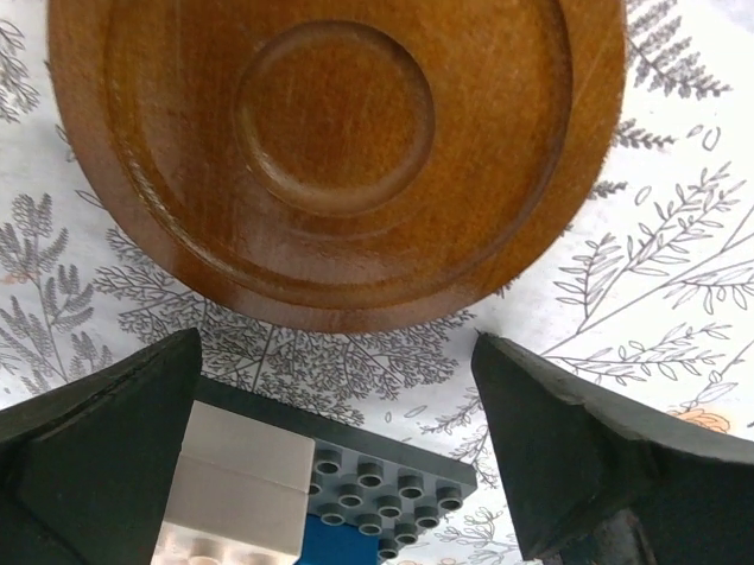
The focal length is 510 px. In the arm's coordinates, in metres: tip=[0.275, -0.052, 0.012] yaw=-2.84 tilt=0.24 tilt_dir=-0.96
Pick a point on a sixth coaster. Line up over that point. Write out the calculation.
Sixth coaster: pixel (334, 150)
Going straight down, the gripper lands at: (340, 339)
Gap right in the image: about -0.001 m
Gap up in the image: about 0.062 m
Image right, in the arm's axes = (cos(yaw), sin(yaw)) = (cos(-2.84), sin(-2.84)) = (-0.955, -0.297)
Image up, in the arm's axes = (-sin(yaw), cos(yaw)) = (0.297, -0.955)
Move = gap right * image right + gap up * image up = -0.001 * (-0.955, -0.297) + 0.062 * (0.297, -0.955) = (0.019, -0.059) m
New position = tip + move = (0.275, -0.052) + (0.019, -0.059) = (0.294, -0.111) m
Distance to move = sqrt(0.019^2 + (-0.059)^2) = 0.062 m
Lined up before the move (within 0.02 m)? 0.062 >= 0.02, so no
